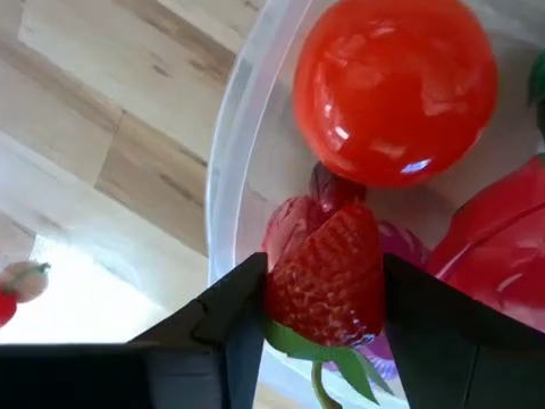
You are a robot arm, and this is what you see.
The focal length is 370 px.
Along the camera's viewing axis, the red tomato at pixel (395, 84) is 0.084m out.
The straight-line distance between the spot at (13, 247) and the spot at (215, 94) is 0.144m.
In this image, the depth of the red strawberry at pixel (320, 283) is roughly 0.084m.
